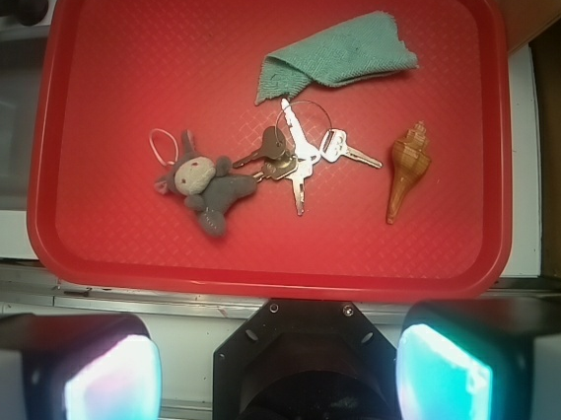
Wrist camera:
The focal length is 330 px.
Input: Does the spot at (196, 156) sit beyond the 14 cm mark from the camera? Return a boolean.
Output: True
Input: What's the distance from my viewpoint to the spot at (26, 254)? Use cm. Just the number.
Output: 28.2
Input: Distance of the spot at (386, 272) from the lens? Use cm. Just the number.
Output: 28.4
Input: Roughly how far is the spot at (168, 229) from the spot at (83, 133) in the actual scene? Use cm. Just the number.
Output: 12.0
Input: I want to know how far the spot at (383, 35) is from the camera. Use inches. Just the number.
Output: 11.3
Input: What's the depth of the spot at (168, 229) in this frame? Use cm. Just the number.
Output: 28.2
